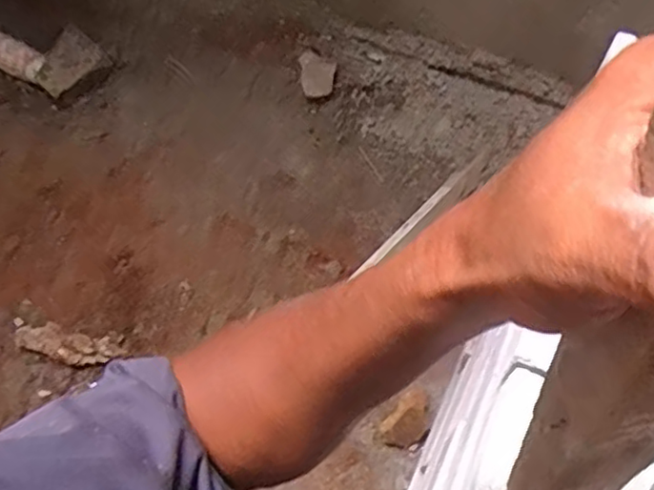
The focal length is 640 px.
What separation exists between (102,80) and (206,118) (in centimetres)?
25.4

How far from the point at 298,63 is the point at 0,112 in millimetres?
718

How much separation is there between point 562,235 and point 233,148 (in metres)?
1.46

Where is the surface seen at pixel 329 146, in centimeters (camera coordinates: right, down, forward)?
(0.6, -24.4, 158.7)

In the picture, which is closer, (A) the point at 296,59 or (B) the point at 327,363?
(B) the point at 327,363

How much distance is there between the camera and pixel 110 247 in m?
1.46

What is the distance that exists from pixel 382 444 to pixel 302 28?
3.422 ft

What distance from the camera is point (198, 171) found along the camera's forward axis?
5.080ft

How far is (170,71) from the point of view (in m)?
1.57

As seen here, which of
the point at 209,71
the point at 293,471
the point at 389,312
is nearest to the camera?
the point at 389,312

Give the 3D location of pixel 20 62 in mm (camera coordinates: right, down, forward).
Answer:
(-720, -429, 1511)

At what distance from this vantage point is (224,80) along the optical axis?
161.7cm

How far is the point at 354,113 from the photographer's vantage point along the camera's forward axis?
1614 mm

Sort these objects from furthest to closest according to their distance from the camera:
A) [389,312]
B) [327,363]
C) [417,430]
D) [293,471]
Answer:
[417,430] > [293,471] > [327,363] > [389,312]

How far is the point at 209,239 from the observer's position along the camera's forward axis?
1.48 meters

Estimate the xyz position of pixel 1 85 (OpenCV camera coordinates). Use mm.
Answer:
(-764, -375, 1510)

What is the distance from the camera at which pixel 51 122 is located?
4.927ft

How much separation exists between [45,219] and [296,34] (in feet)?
2.51

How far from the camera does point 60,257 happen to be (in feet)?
4.74

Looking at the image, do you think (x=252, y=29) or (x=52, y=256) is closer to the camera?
(x=52, y=256)

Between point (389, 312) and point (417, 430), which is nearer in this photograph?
point (389, 312)

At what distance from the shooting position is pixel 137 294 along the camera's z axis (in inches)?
55.38

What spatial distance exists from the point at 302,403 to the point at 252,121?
136.5 centimetres
